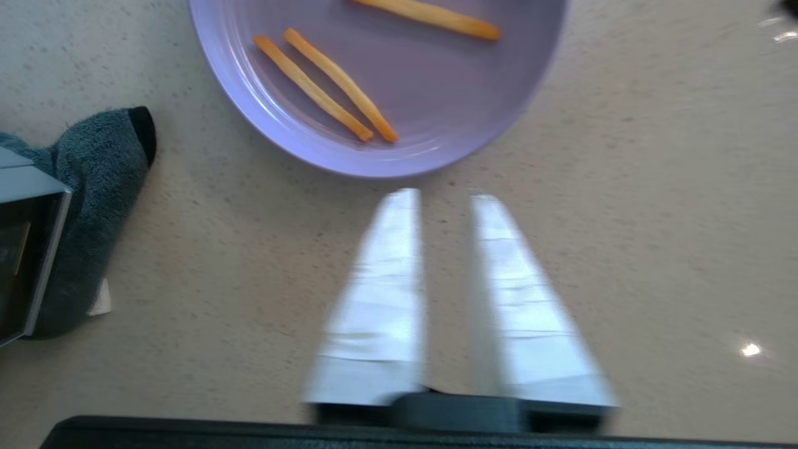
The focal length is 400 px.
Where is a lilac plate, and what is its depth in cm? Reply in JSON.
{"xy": [450, 83], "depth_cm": 24.1}
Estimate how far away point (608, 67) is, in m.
0.243
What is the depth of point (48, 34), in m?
0.237
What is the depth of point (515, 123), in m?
0.251
